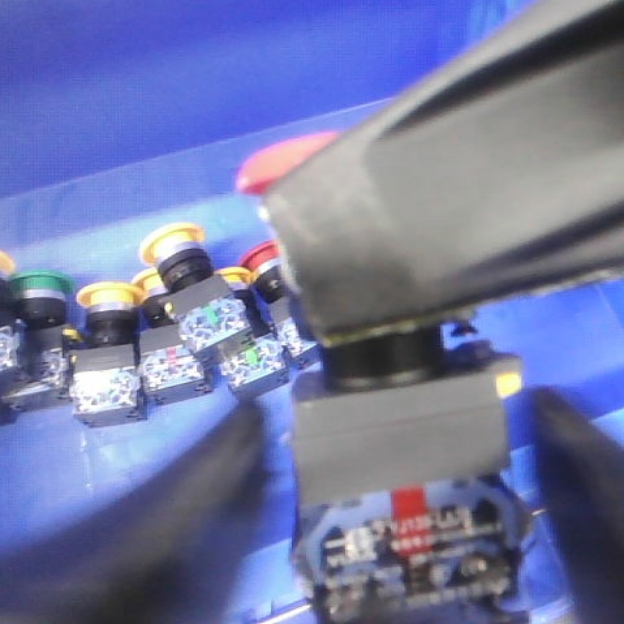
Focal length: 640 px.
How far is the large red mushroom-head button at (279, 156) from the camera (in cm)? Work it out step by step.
Physical size ≈ 1.5 cm
Opposite edges: (237, 189), (310, 134)
Size in pixels = √((310 - 237)² + (189 - 134)²) = 91 px
Distance = focal length · physical size / size in pixels = 640 · 1.5 / 91 = 10.5 cm
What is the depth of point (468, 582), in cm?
8.6
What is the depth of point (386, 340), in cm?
9.2
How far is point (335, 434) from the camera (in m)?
0.092
